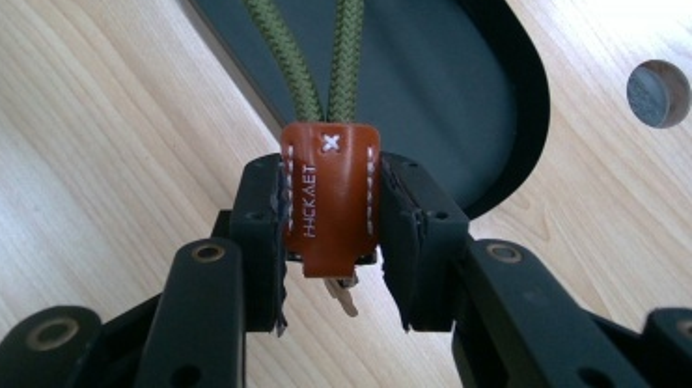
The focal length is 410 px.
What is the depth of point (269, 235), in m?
0.075
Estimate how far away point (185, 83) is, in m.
0.256
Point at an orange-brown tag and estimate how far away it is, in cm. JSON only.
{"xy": [331, 150], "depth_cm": 9.5}
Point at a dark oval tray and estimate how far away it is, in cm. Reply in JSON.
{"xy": [454, 92], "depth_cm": 27.0}
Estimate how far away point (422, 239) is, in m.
0.075
